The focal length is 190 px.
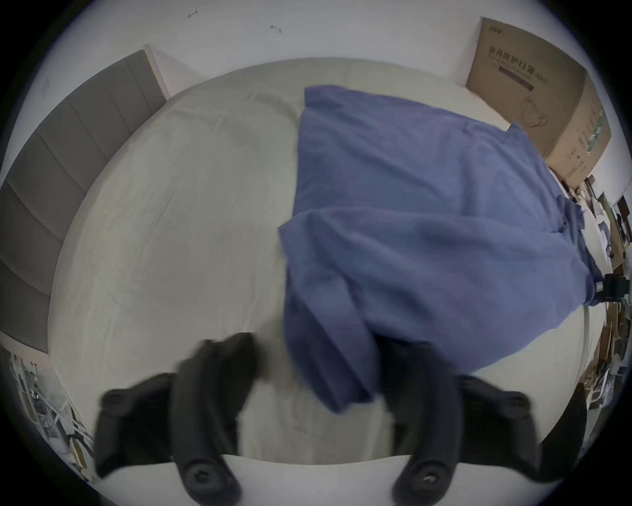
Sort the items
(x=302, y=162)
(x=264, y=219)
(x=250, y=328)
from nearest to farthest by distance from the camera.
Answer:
(x=250, y=328), (x=264, y=219), (x=302, y=162)

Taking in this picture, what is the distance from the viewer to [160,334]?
0.321ft

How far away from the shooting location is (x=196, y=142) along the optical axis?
0.598ft

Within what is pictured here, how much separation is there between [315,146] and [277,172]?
0.157ft

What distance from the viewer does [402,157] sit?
154 millimetres

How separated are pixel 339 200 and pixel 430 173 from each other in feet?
0.32

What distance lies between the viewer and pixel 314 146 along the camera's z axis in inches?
6.31

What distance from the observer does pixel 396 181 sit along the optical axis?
13.8 cm

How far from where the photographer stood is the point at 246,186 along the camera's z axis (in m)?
0.14

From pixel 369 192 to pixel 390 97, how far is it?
9.44 inches

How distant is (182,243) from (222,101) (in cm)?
30.0

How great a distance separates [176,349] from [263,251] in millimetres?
95

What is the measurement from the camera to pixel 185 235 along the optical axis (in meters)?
0.13

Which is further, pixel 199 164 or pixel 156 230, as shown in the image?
pixel 199 164

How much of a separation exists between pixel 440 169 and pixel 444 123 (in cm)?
14.2

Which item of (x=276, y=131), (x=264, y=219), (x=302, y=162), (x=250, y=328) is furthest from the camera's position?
(x=276, y=131)

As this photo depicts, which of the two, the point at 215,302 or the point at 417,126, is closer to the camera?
the point at 215,302

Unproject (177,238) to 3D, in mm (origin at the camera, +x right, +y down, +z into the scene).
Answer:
(-115, -13, 128)

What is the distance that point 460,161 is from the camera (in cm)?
15.5

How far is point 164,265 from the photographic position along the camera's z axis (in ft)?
0.39

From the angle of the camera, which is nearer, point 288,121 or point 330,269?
point 330,269

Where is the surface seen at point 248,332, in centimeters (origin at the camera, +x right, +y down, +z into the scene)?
(-4.1, 4.8, 10.2)

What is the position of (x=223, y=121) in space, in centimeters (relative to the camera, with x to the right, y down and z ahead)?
(-13.1, -18.8, 20.0)
